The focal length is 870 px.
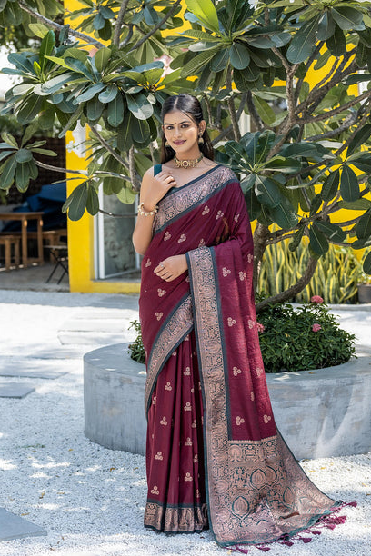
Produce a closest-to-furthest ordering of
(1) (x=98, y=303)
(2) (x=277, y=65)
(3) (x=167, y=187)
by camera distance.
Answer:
1. (3) (x=167, y=187)
2. (2) (x=277, y=65)
3. (1) (x=98, y=303)

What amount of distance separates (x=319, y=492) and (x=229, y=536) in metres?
0.56

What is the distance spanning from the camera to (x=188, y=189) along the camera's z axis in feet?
11.7

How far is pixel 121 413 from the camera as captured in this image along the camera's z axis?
15.5 feet

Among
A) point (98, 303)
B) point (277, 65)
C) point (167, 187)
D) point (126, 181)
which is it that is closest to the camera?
point (167, 187)

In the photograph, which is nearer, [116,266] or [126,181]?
[126,181]

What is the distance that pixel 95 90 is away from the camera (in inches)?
146

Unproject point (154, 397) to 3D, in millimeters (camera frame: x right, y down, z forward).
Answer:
(-133, 506, 3688)

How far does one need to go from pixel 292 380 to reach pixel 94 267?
24.8 feet

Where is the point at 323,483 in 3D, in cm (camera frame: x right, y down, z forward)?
(66, 99, 419)

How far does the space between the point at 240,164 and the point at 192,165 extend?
1.44 feet

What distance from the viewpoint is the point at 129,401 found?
465 centimetres

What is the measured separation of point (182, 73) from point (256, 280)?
5.35ft

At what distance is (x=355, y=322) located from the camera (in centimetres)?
897

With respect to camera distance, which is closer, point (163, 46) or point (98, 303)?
point (163, 46)

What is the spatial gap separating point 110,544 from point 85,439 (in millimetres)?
1613

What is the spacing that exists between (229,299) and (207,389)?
1.24ft

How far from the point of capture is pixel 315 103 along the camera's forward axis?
4.93m

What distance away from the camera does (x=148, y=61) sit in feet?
17.1

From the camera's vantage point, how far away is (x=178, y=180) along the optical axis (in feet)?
11.8

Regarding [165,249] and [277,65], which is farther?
[277,65]

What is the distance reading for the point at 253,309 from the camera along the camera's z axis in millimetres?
3660

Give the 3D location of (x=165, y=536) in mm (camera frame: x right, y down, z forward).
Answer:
(-84, 1061, 3594)
